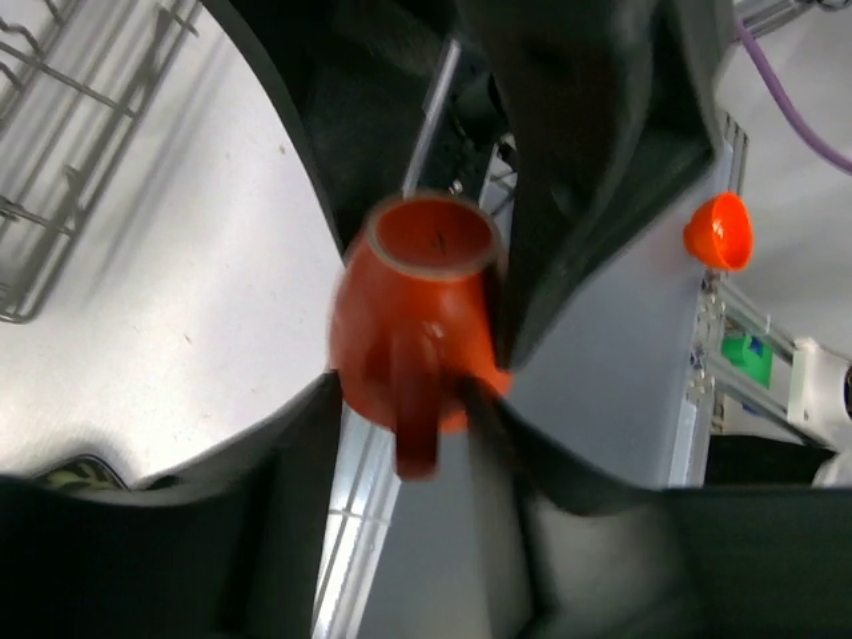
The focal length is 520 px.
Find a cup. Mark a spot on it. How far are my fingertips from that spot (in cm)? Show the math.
Where the fingertips would meet: pixel (403, 385), depth: about 14.9 cm
Cup: pixel (413, 320), depth: about 13.7 cm
Forward = object depth - fingertip depth = 13.7 - 14.9 = -1.2 cm
Right of the fingertips: about 0.3 cm
Down from the fingertips: about -1.8 cm
Straight-line distance = sqrt(forward^2 + right^2 + down^2) = sqrt((-1.2)^2 + 0.3^2 + (-1.8)^2) = 2.2 cm
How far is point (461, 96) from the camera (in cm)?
51.4
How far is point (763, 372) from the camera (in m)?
0.857
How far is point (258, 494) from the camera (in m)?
0.074
